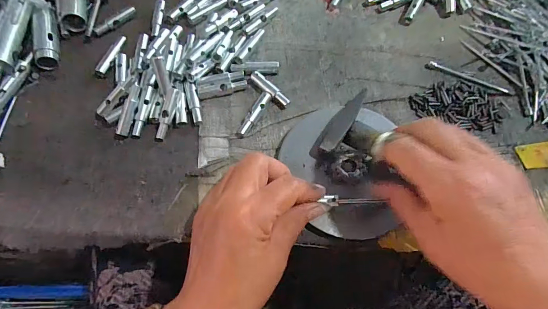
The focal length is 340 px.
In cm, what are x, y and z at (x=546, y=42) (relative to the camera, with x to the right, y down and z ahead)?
(28.4, -11.7, 35.1)

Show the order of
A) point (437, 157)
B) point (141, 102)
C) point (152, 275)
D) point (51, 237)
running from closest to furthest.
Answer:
point (437, 157)
point (51, 237)
point (141, 102)
point (152, 275)

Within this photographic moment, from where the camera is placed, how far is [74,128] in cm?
33.7

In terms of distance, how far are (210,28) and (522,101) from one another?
33.7cm

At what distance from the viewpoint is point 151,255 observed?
374 millimetres

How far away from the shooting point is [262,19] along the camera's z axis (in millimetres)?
381

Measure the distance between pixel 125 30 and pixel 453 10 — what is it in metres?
0.377

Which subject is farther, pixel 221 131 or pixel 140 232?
pixel 221 131

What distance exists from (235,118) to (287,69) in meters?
0.080

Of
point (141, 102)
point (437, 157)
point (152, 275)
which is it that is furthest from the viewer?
point (152, 275)

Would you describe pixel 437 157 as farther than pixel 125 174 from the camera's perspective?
No

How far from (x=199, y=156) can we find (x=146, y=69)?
113 millimetres

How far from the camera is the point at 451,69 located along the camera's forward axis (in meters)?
0.363

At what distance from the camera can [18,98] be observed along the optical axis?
0.347 m

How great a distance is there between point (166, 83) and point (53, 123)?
0.123m

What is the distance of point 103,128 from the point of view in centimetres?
33.6

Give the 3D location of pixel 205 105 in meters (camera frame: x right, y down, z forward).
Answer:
(-0.070, -0.050, 0.343)

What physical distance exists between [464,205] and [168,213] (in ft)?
0.761

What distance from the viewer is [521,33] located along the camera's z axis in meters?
0.367

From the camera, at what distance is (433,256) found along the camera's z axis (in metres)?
0.224

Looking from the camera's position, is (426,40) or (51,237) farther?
(426,40)

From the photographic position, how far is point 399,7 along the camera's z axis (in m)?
0.399

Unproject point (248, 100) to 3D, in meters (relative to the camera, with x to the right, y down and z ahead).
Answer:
(-0.027, -0.057, 0.350)
